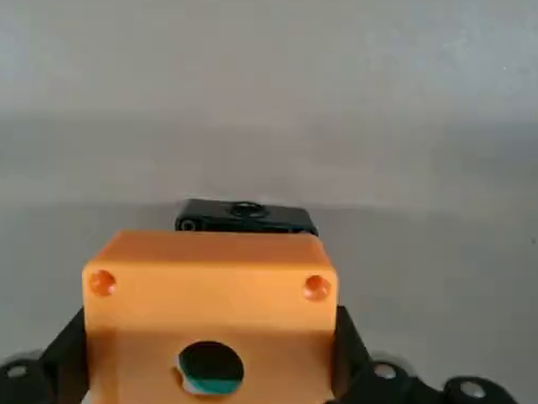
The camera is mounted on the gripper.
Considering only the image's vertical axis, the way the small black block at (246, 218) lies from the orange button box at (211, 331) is up.
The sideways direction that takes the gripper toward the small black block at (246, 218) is right.
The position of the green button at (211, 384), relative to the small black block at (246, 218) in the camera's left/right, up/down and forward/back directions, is 1.3 cm left, 4.5 cm down and 8.0 cm back.
